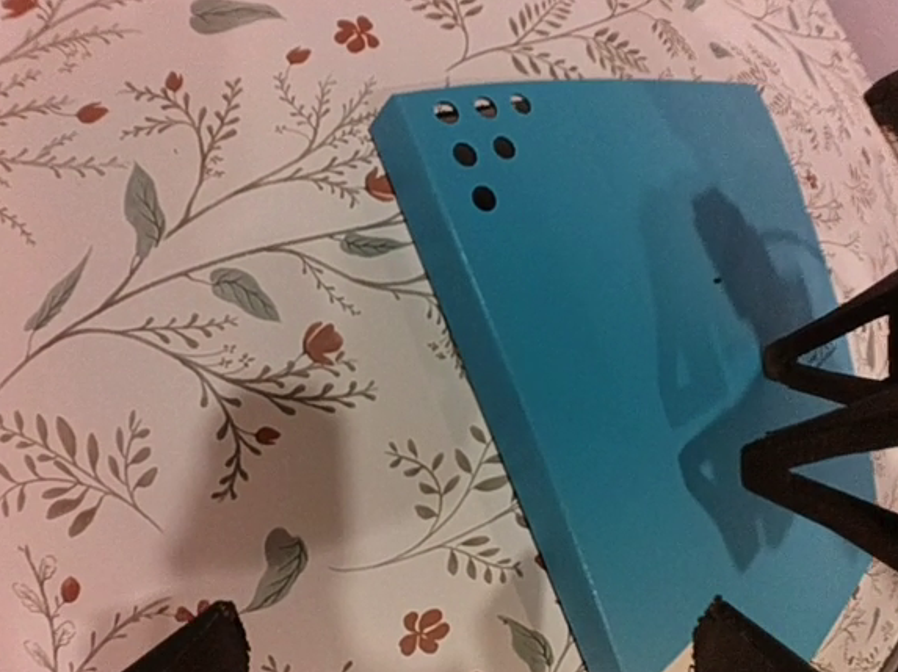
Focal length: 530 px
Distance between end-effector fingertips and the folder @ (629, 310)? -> 4.7 in
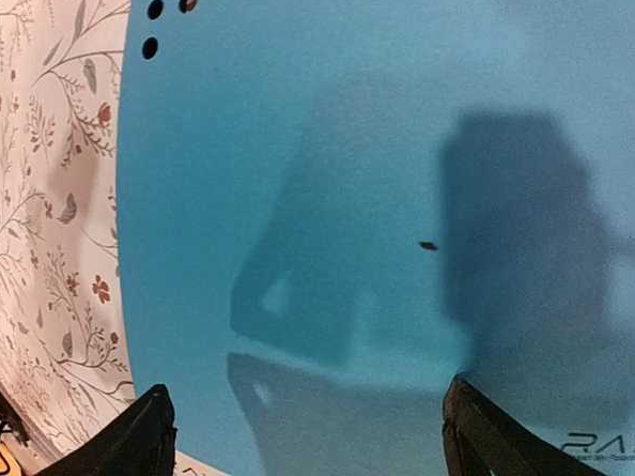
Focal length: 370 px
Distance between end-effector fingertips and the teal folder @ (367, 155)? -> 2.8 in
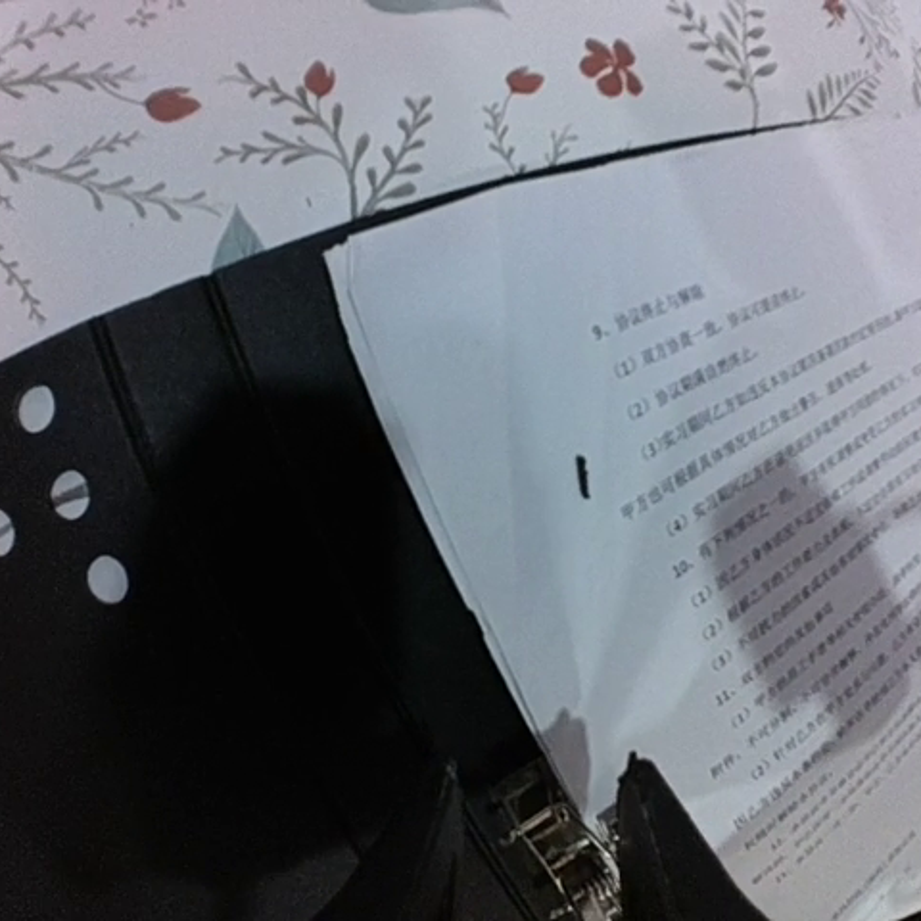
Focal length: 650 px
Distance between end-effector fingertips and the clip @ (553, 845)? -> 1.0 in
